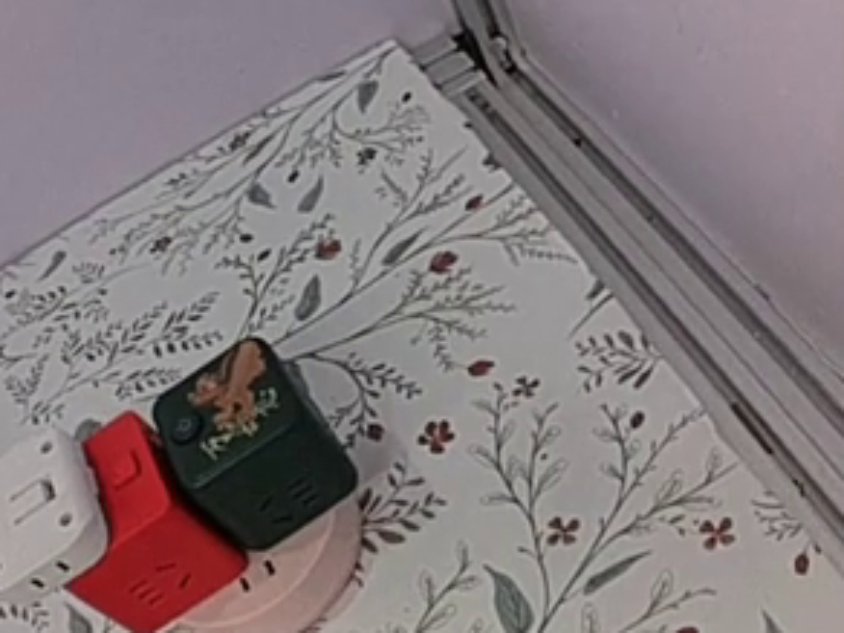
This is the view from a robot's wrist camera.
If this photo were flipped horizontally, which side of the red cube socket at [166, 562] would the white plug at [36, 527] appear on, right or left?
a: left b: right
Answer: b
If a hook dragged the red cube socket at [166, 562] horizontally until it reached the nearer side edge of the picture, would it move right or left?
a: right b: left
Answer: b
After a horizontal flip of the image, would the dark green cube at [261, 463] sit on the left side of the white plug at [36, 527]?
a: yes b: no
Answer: a
